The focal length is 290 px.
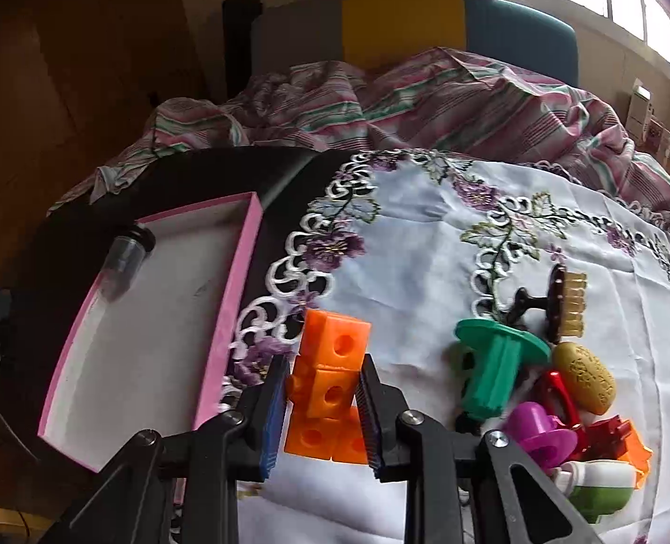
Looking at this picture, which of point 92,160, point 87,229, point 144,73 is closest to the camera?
point 87,229

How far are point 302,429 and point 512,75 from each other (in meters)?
0.681

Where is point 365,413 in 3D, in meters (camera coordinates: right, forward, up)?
(0.011, 0.089, -0.047)

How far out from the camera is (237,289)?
0.235 m

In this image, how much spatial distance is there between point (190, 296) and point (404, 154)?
0.329 metres

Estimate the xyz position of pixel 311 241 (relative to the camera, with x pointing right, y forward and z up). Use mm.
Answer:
(-23, 287, 31)

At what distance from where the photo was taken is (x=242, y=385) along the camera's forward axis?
0.191m

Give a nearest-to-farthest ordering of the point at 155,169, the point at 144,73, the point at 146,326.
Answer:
the point at 146,326 → the point at 155,169 → the point at 144,73

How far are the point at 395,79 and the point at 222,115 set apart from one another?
0.414 m

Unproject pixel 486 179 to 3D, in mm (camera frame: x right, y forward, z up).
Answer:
(207, 342, 126)

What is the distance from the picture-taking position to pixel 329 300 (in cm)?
23.9

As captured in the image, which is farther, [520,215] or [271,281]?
[520,215]

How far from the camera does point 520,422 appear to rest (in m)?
0.138

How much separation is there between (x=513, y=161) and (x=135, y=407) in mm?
618

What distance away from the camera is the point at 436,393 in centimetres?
17.9

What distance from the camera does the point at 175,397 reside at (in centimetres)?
18.3

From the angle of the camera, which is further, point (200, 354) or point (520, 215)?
point (520, 215)

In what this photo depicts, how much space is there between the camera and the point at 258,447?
65 millimetres

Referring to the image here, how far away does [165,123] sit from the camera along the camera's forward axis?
0.610m

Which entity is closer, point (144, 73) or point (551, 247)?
point (551, 247)

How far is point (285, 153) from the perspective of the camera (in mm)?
457

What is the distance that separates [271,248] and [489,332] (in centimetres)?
21.2

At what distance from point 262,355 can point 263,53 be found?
1.081 m
